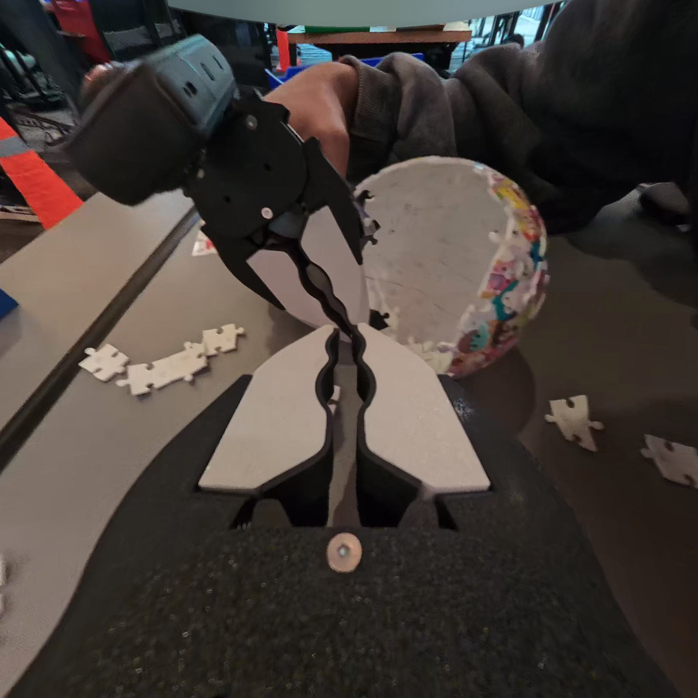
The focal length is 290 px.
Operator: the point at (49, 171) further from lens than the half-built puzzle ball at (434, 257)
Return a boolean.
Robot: true
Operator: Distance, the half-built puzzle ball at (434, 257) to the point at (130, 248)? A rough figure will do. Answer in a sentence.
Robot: The distance is about 338 mm.
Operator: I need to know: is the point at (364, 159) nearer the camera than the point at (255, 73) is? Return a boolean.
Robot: true
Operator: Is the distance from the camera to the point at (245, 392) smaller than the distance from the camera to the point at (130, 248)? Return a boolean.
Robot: true
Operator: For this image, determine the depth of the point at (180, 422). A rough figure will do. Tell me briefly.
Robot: 201 mm, roughly.
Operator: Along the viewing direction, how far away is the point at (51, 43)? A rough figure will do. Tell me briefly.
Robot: Approximately 1680 mm.
